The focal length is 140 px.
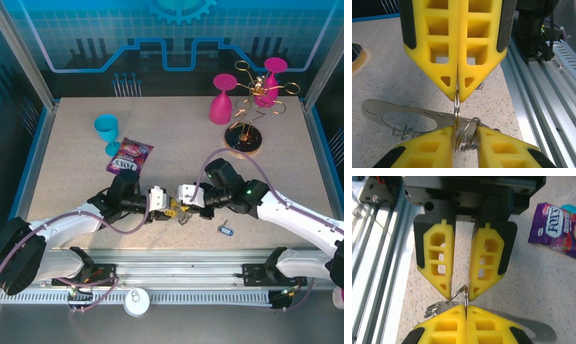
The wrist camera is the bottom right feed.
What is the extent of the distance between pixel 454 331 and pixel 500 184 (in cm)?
9.2

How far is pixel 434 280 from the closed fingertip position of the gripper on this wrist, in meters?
0.035

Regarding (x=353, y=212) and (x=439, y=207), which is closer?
(x=439, y=207)

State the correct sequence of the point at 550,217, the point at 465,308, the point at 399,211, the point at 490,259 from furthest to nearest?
the point at 550,217, the point at 399,211, the point at 490,259, the point at 465,308

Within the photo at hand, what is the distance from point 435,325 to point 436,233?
0.059 m

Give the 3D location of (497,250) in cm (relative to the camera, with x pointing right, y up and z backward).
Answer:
(2.4, 0.8, -10.0)

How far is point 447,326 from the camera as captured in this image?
7.3 centimetres

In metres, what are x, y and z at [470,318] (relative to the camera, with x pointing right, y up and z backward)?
(0.003, -0.030, -0.071)

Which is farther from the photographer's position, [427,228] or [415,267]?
[415,267]

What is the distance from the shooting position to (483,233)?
96 mm

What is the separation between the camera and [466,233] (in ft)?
0.992

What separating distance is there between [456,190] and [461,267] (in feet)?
0.629

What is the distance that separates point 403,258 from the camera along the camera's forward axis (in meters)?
0.262

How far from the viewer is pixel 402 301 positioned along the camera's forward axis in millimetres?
232

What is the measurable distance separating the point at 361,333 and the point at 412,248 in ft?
0.524

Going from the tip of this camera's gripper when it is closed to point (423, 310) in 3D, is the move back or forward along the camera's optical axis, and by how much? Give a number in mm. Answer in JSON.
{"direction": "forward", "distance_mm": 137}

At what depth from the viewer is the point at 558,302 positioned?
0.274 metres

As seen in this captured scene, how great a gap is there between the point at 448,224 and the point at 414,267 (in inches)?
7.26

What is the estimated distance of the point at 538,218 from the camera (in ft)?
1.117

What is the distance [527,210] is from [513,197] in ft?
0.973

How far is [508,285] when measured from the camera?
271 millimetres

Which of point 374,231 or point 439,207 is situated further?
point 374,231

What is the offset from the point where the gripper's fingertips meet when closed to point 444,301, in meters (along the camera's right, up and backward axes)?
(-0.036, -0.034, -0.141)

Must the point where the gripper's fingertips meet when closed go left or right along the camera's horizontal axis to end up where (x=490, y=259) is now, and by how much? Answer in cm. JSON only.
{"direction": "right", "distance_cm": 1.9}

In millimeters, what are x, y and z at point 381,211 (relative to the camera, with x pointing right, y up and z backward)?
(-179, 107, -291)

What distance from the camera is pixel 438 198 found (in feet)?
0.315

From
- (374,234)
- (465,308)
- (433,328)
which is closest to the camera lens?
(433,328)
